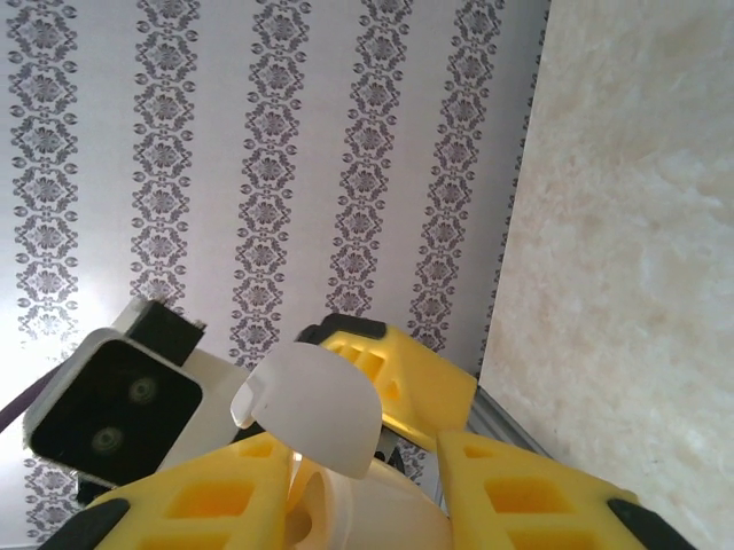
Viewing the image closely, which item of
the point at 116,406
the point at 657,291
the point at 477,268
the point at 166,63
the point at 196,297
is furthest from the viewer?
the point at 477,268

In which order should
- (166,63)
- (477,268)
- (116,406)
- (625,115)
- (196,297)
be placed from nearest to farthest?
(116,406), (625,115), (166,63), (196,297), (477,268)

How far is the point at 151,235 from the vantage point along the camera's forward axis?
602 millimetres

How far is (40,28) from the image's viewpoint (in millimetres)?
522

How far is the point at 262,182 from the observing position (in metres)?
0.619

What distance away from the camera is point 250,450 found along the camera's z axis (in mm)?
79

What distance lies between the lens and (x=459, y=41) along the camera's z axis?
2.077 feet

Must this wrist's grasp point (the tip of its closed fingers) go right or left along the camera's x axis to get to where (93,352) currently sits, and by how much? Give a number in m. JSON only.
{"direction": "left", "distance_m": 0.087}

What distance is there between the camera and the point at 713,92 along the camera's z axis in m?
0.356

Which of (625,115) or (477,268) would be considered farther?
(477,268)

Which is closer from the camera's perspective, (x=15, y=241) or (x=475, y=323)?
(x=15, y=241)

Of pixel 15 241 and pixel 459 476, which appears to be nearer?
pixel 459 476

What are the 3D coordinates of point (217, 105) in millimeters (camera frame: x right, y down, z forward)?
(-195, -226, 584)

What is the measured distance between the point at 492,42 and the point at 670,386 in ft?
1.685

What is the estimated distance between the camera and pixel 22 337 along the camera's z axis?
595 millimetres

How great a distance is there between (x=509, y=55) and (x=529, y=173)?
192mm

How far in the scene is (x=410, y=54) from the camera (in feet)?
2.043

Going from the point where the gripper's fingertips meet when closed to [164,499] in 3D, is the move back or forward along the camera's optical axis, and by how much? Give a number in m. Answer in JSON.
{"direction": "back", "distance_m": 0.029}

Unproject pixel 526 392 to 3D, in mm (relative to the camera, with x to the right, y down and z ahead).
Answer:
(202, 143, 570)

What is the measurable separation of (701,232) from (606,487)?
0.378 m

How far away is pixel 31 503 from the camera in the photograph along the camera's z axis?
65.1 centimetres

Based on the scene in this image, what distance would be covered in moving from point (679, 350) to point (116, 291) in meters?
0.646

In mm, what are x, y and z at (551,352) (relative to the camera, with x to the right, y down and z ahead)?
(216, 85, 528)

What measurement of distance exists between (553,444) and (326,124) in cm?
49.5

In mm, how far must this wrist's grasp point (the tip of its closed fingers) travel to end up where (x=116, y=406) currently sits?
96

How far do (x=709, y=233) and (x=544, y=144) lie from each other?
0.264 metres

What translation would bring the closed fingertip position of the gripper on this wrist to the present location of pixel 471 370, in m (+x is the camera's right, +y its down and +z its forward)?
(0.176, 0.118, 0.670)
